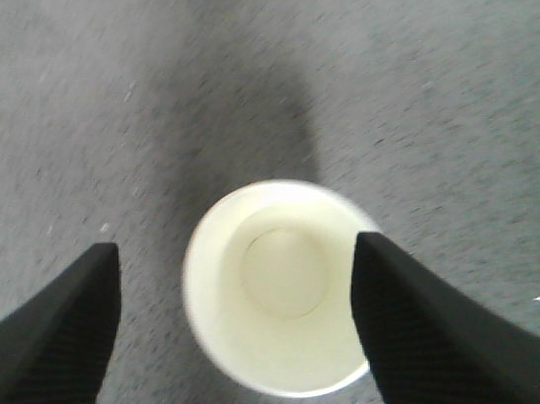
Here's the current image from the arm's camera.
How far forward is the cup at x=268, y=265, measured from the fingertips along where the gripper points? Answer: 17.4 centimetres
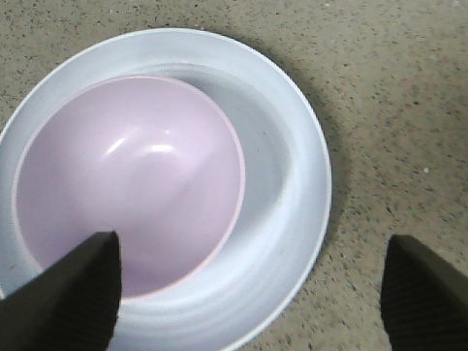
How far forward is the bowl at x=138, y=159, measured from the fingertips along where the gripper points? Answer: 20.2 centimetres
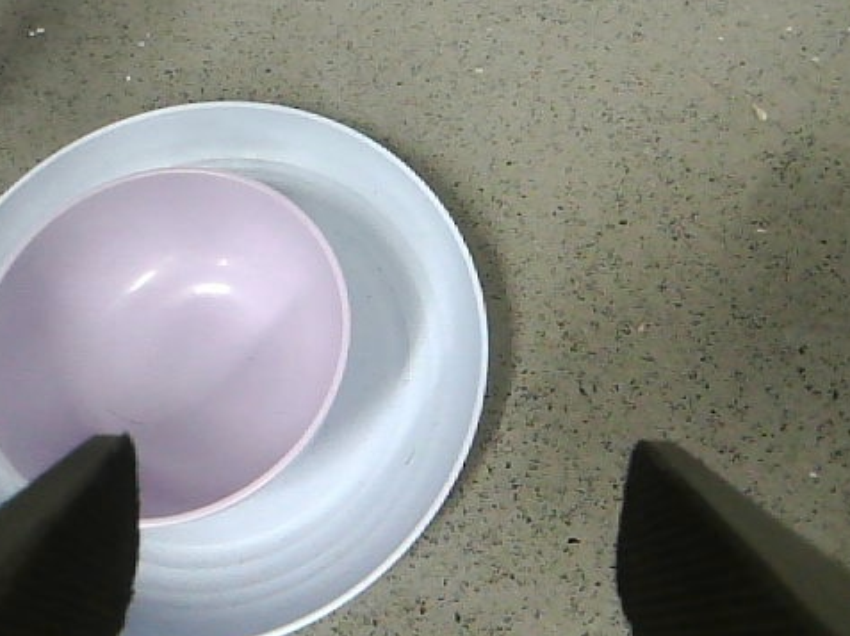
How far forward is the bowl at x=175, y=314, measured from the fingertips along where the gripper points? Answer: 23.7 centimetres
